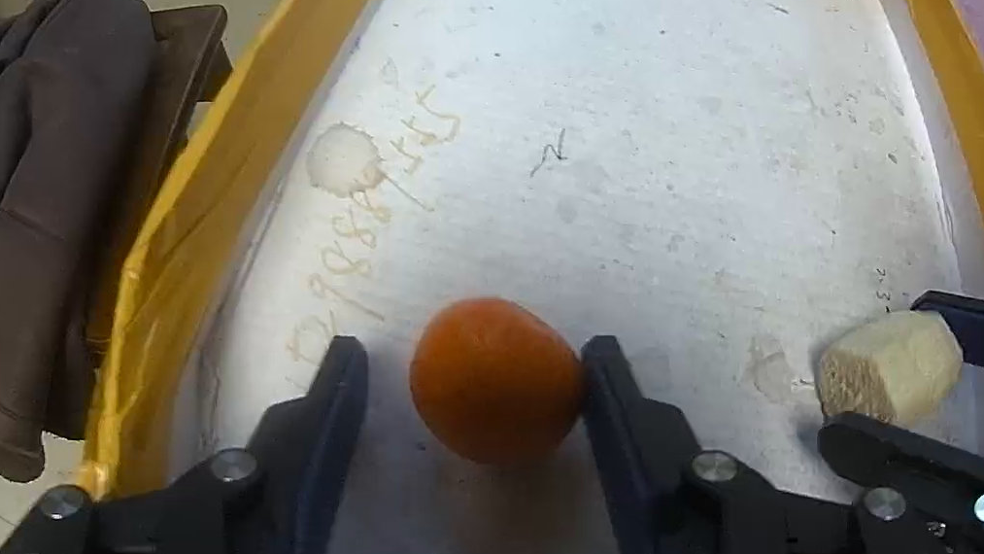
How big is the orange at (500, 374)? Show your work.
Actual span ~ 3.1 cm
Opposite edges: (450, 451), (539, 317)
Span in pixels = sqrt((539 - 450)**2 + (451 - 317)**2) = 161 px
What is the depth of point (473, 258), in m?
0.15
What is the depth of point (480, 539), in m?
0.11
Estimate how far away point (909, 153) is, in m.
0.18
